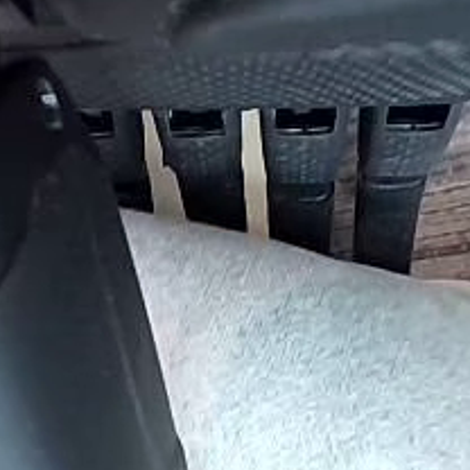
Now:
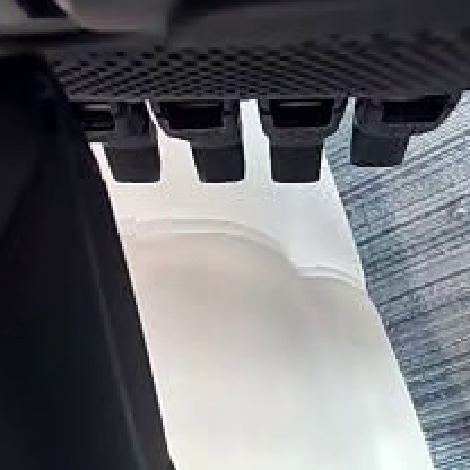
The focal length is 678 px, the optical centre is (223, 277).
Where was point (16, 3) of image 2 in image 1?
on the gripper
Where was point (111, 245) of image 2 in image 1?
on the gripper
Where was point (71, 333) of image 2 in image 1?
on the gripper
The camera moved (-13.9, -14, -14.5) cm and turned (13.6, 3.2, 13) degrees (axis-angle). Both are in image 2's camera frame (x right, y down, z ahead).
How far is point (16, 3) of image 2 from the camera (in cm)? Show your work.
Same point in image 1: it moves with the camera, so can't triangulate
Depth by eye ≈ 5.2 cm
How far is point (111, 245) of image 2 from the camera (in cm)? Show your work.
Same point in image 1: it moves with the camera, so can't triangulate
Depth by eye ≈ 6.7 cm
